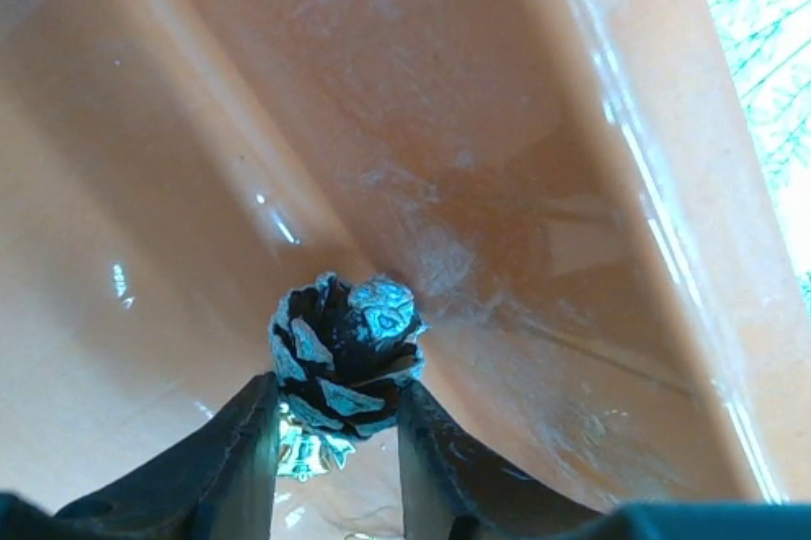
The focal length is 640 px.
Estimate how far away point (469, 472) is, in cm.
8.8
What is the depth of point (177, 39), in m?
0.142
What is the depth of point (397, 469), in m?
0.197
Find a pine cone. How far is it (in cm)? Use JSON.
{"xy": [345, 349], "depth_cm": 14.5}
